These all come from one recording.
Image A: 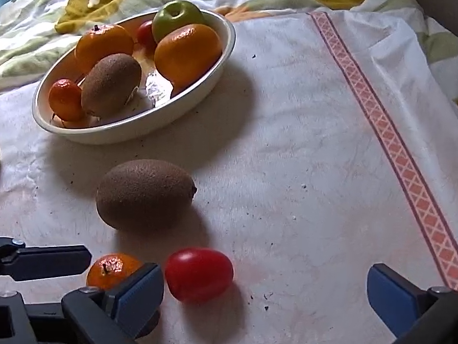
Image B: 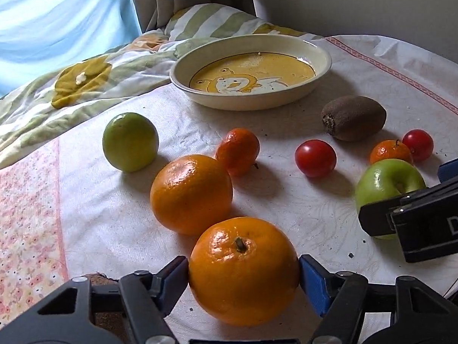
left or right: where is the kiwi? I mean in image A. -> Left.
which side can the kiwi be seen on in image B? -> Right.
